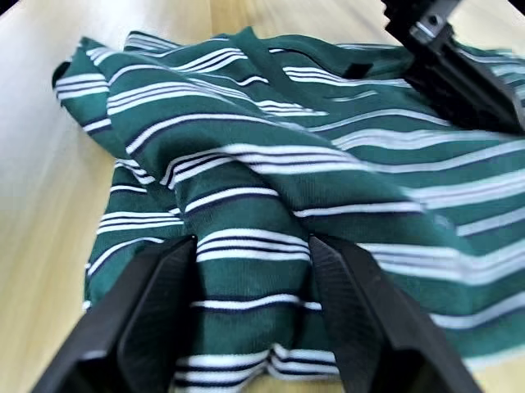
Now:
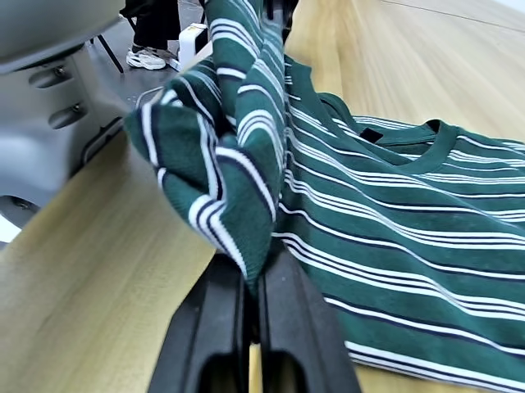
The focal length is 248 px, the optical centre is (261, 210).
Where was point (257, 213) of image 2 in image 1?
moved
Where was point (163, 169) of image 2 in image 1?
moved
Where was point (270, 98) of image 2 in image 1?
moved
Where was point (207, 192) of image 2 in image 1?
moved
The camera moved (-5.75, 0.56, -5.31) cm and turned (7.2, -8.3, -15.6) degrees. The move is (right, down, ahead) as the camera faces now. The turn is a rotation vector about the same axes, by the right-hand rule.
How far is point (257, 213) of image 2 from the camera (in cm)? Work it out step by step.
In image 1: it moved, so can't triangulate
Depth ~ 7.1 cm
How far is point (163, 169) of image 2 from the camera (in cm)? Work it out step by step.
In image 1: it moved, so can't triangulate
Depth ~ 7.7 cm
